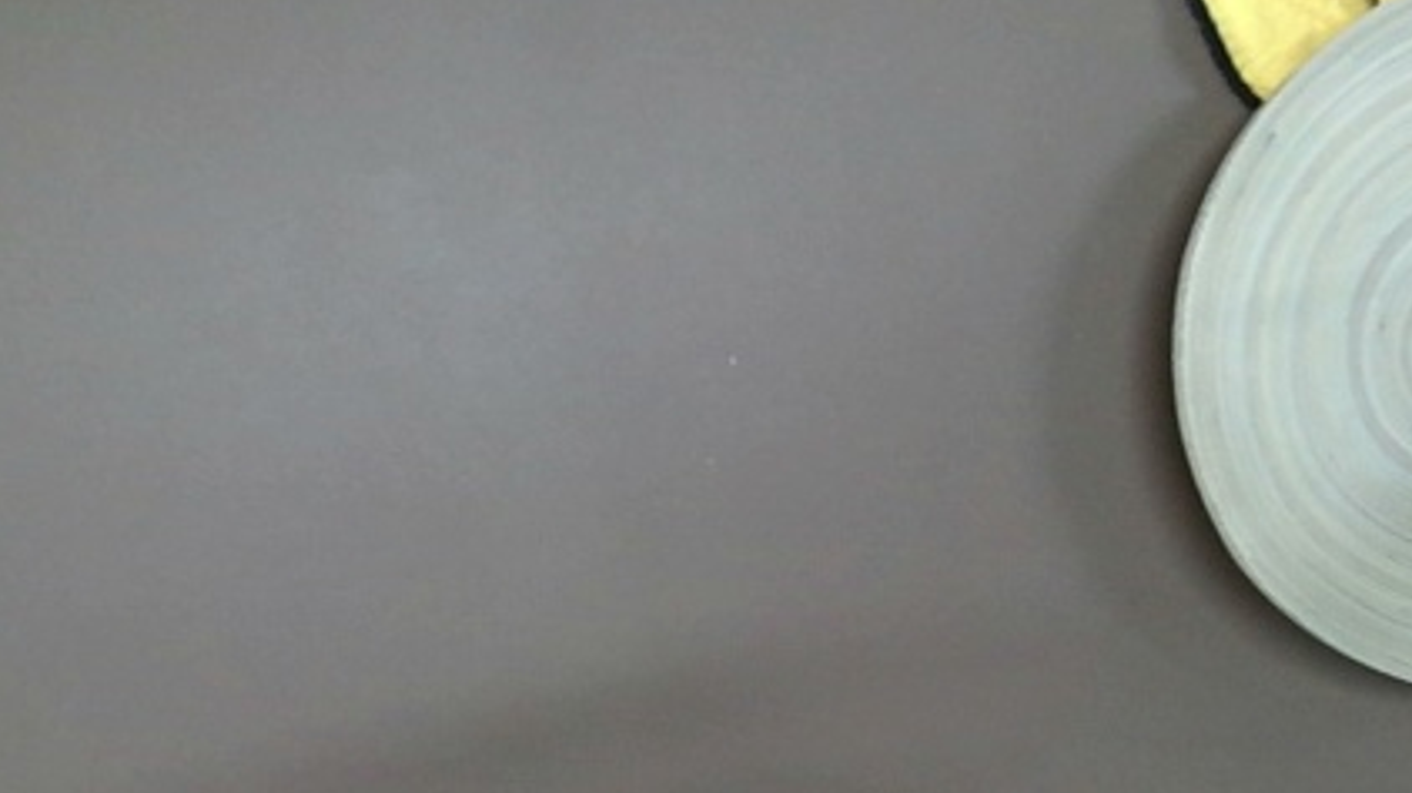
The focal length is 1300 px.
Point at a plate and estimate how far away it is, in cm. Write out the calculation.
Position in the image: (1373, 363)
Opposite edges: (1376, 11), (1376, 667)
Span in pixels = 667 - 11 = 656 px
True span ~ 26.4 cm
Depth = focal length * true span / span in pixels = 1300 * 26.4 / 656 = 52.3 cm
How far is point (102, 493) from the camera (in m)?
0.549
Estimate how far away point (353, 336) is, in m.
0.543
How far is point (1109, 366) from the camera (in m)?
0.550
